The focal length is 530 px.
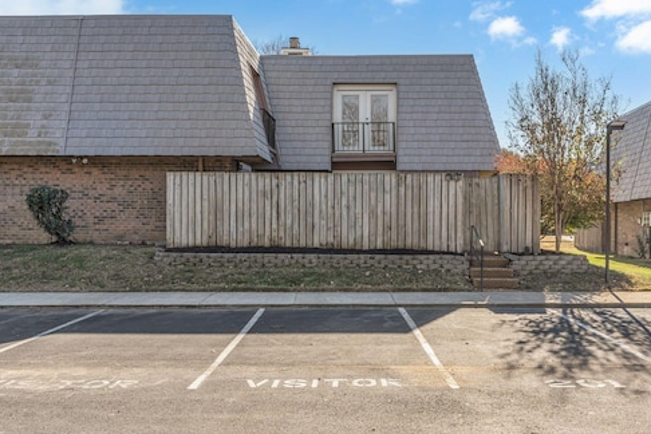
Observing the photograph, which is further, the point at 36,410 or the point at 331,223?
the point at 331,223

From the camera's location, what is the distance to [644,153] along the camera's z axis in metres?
22.2

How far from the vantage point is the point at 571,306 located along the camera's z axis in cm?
1048

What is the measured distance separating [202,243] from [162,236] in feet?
9.05

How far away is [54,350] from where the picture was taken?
7620mm

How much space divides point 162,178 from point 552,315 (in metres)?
12.0

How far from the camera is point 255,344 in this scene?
7722 millimetres

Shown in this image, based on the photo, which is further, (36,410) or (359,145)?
(359,145)

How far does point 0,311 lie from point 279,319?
5.60m

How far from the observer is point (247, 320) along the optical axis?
941 centimetres

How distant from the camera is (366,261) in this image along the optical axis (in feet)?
44.3

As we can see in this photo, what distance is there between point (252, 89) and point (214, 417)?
13.9m

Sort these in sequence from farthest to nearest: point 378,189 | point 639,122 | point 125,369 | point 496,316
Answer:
point 639,122 → point 378,189 → point 496,316 → point 125,369

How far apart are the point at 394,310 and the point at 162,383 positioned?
5.29 m

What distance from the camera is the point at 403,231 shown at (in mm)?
13943

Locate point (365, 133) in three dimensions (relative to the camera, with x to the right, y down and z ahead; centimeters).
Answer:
(145, -305, 1926)

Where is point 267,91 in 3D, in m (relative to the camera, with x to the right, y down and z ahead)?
(-2.09, -4.53, 19.29)

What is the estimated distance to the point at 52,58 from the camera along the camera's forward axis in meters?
17.3

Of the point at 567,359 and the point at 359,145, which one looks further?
the point at 359,145

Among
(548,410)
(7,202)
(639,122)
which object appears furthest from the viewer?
(639,122)

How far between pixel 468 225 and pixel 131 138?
10.2m

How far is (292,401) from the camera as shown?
17.7ft

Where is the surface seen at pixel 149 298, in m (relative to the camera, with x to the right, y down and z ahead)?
(-3.75, 1.73, 11.45)
